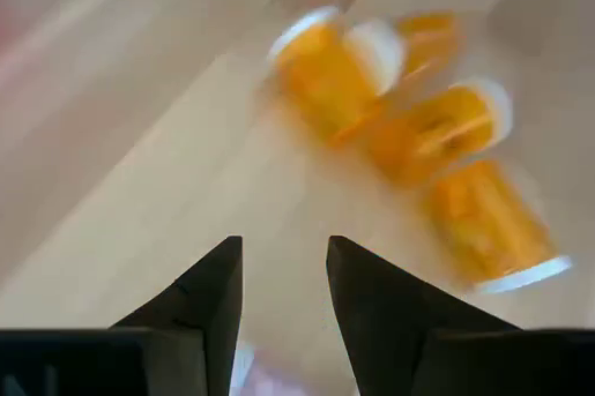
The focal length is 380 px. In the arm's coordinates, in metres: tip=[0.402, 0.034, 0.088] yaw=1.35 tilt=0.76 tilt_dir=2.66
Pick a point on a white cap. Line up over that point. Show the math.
White cap: at (374, 37)
Spot straight below the gripper: (226, 294)
Error right in the image ~ 0.067 m
Error up in the image ~ 0.130 m
Image right, in the arm's axes = (cos(yaw), sin(yaw)) = (cos(1.35), sin(1.35)) = (0.219, 0.976)
Image up, in the arm's axes = (-sin(yaw), cos(yaw)) = (-0.976, 0.219)
Move = error right * image right + error up * image up = 0.067 * (0.219, 0.976) + 0.130 * (-0.976, 0.219) = (-0.112, 0.094) m
New position = tip + move = (0.402, 0.034) + (-0.112, 0.094) = (0.290, 0.128) m
Length of the move = sqrt((-0.112)**2 + 0.094**2) = 0.146 m
Lined up already (within 0.02 m)? 0.146 >= 0.02, so no
